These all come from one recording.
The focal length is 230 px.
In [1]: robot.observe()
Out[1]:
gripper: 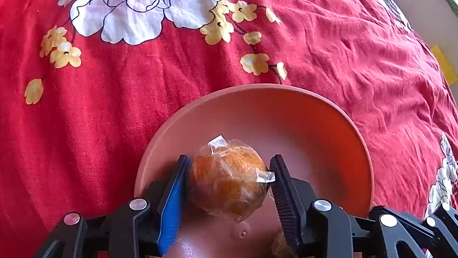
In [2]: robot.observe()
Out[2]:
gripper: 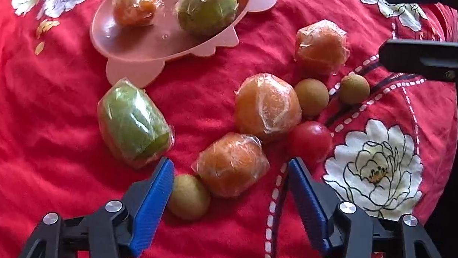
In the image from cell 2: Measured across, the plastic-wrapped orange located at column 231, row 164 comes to 0.038 meters.
